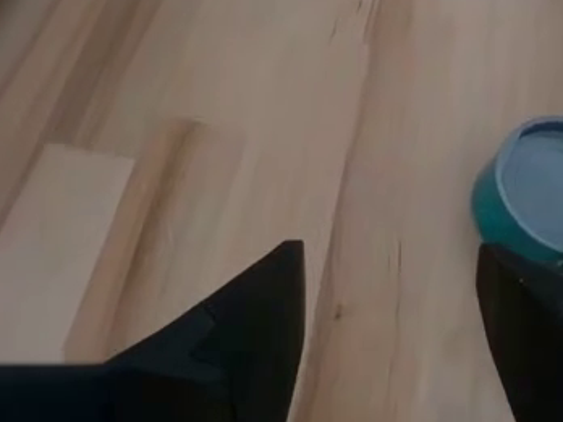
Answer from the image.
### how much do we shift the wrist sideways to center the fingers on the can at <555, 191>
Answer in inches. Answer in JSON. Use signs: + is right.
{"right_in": 3.0}

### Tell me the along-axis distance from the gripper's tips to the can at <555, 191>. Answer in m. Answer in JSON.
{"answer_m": 0.116}

